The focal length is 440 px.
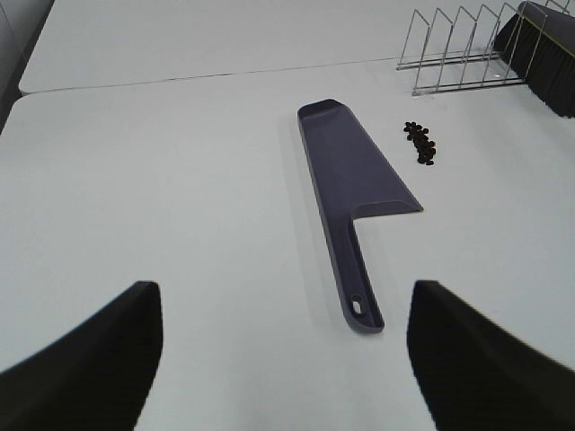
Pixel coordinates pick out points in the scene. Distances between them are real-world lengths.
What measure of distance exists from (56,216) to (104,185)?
0.059 meters

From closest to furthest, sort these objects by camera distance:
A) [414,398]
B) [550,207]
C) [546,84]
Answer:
1. [414,398]
2. [550,207]
3. [546,84]

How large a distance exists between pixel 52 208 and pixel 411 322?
457 millimetres

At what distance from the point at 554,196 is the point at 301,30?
0.456m

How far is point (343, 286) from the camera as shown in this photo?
402 mm

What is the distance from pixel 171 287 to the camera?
16.14 inches

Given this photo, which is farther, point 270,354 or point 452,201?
point 452,201

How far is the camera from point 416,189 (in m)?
0.488

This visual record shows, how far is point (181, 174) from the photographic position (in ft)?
1.671

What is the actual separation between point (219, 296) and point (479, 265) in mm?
244

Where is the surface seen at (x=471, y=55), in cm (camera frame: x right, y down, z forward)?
(27.9, -21.2, 67.3)

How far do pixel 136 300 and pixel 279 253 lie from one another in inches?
13.15

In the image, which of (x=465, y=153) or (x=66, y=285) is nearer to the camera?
(x=66, y=285)

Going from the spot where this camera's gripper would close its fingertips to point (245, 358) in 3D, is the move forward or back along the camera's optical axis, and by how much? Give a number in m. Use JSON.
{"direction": "forward", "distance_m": 0.243}

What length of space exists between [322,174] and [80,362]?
43.4 centimetres

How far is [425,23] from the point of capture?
0.742m

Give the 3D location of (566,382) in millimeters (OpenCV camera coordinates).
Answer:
(46, 31, 73)

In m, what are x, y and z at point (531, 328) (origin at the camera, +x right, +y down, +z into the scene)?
(0.207, 0.111, 0.377)

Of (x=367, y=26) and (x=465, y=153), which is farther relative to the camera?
(x=367, y=26)

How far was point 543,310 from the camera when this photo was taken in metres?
0.389

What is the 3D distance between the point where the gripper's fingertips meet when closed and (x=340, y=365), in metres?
0.264

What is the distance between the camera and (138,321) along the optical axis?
101 millimetres

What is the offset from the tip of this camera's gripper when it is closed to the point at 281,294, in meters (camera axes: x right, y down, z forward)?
(-0.004, 0.057, 0.282)

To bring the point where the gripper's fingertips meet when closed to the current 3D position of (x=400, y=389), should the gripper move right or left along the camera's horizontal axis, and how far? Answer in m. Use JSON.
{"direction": "right", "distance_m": 0.089}

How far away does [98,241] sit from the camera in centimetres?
44.7

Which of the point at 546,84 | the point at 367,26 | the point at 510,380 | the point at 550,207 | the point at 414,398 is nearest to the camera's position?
the point at 510,380

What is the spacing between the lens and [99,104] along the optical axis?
604 mm
